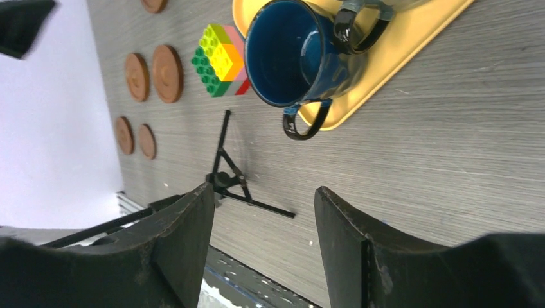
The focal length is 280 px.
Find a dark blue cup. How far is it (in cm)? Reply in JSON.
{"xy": [301, 70], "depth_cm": 30.0}
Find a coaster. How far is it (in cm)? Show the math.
Location: (167, 64)
Edge pixels: (163, 45), (171, 102)
Span in the image = √((171 − 163)² + (102 − 45)²) = 58 px
Physical span ≈ 10.4 cm
Distance from the camera = focal length × physical span / span in the image = 280 × 10.4 / 58 = 50.2 cm
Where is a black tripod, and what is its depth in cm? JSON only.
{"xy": [218, 179], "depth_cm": 38.4}
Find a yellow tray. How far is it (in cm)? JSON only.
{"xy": [417, 24], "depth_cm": 23.2}
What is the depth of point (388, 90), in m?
0.264
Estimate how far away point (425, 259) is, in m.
0.045
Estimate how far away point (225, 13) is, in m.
0.394
